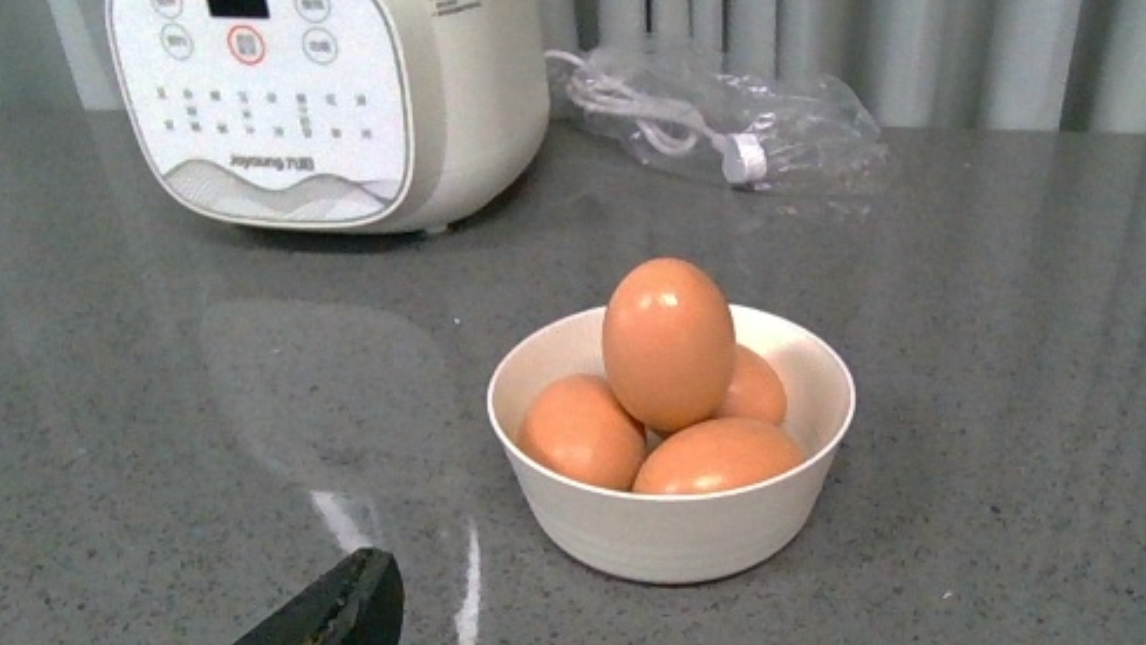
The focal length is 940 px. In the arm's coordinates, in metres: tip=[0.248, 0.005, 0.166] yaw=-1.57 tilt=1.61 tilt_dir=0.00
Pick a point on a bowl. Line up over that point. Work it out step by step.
Bowl: at (662, 540)
Going straight down, the gripper lands: below the picture
Gap right in the picture ≈ -0.017 m
Gap up in the picture ≈ 0.137 m
Picture right, in the arm's axes = (cos(yaw), sin(yaw)) = (cos(-1.57), sin(-1.57)) = (0.001, -1.000)
Picture up, in the arm's axes = (-sin(yaw), cos(yaw)) = (1.000, 0.001)
Move = gap right × picture right + gap up × picture up = -0.017 × (0.001, -1.000) + 0.137 × (1.000, 0.001) = (0.137, 0.017) m
Target = tip + move = (0.248, 0.005) + (0.137, 0.017) = (0.385, 0.022) m
Length of the move = √(0.137² + 0.017²) = 0.138 m
Lined up before moving (within 0.02 m)? 0.138 ≥ 0.02, so no
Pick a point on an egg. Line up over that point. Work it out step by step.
Egg: at (666, 324)
Going straight down, the gripper lands: below the picture
Gap right in the picture ≈ -0.015 m
Gap up in the picture ≈ 0.177 m
Picture right, in the arm's axes = (cos(yaw), sin(yaw)) = (cos(-1.57), sin(-1.57)) = (0.001, -1.000)
Picture up, in the arm's axes = (-sin(yaw), cos(yaw)) = (1.000, 0.001)
Move = gap right × picture right + gap up × picture up = -0.015 × (0.001, -1.000) + 0.177 × (1.000, 0.001) = (0.177, 0.015) m
Target = tip + move = (0.248, 0.005) + (0.177, 0.015) = (0.425, 0.020) m
Length of the move = √(0.177² + 0.015²) = 0.178 m
Lined up before moving (within 0.02 m)? 0.178 ≥ 0.02, so no
